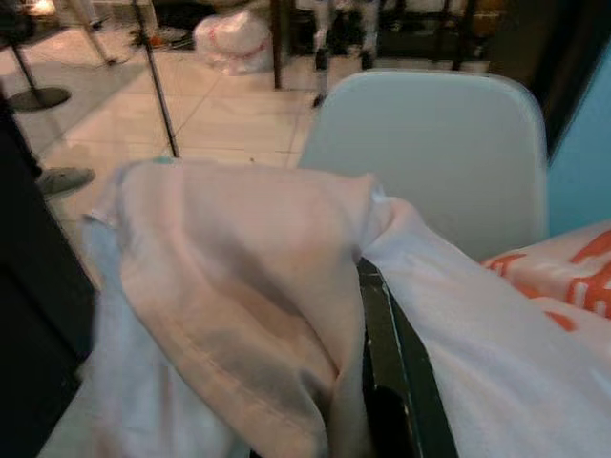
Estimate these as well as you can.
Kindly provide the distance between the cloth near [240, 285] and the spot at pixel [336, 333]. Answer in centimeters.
2.6
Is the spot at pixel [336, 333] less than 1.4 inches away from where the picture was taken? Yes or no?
No
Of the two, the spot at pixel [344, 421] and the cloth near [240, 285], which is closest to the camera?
spot at pixel [344, 421]
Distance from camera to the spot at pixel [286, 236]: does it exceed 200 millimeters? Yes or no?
No
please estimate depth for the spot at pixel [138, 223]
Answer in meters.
0.112
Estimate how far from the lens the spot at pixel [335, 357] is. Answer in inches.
2.9
